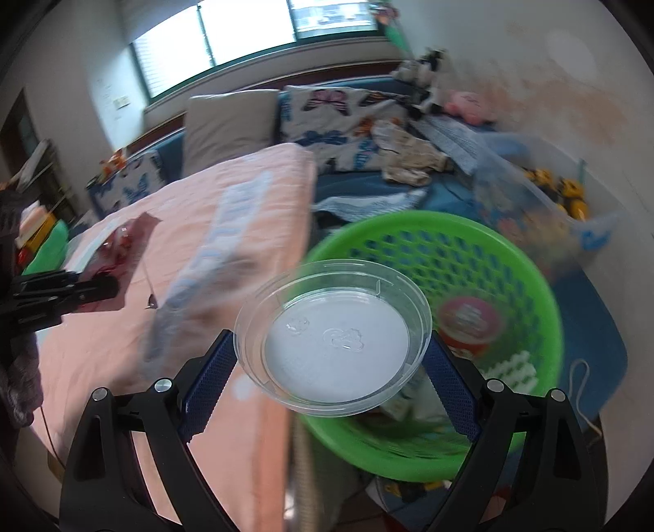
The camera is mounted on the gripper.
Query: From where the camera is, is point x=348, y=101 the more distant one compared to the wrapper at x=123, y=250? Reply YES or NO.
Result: YES
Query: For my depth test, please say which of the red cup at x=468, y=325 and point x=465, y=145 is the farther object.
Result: point x=465, y=145
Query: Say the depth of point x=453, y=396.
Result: roughly 0.072 m
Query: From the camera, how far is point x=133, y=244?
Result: roughly 0.170 m
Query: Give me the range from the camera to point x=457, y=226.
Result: roughly 0.266 m
